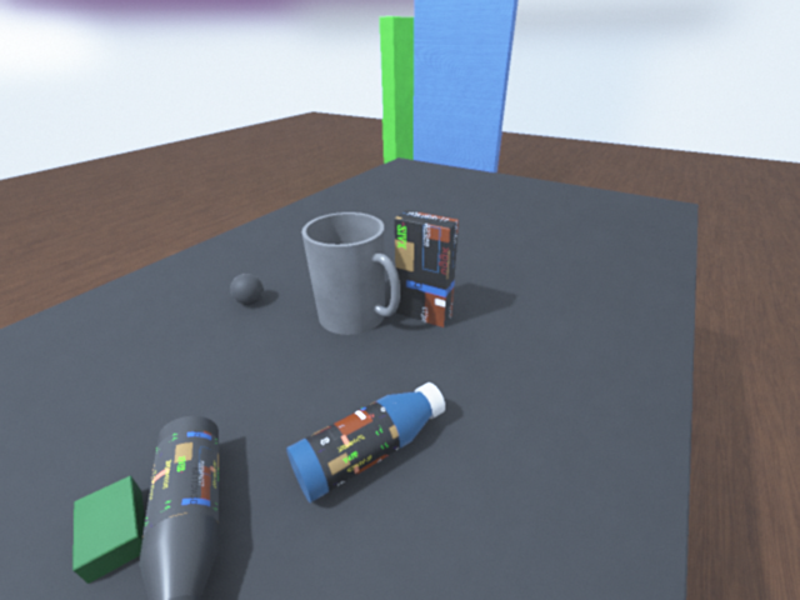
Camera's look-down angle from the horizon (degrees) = 34
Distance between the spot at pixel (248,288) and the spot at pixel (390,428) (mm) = 298
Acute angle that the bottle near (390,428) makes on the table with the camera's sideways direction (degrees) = 34
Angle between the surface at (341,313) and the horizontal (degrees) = 88
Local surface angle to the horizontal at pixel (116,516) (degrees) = 0
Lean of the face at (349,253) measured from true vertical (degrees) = 0
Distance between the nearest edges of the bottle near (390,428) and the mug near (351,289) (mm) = 110
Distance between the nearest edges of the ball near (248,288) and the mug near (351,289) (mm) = 82
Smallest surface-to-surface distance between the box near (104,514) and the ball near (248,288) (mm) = 252
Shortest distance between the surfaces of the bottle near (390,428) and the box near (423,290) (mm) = 125
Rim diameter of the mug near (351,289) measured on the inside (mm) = 86
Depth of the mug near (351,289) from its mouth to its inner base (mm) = 119
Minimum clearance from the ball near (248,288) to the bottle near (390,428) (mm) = 255
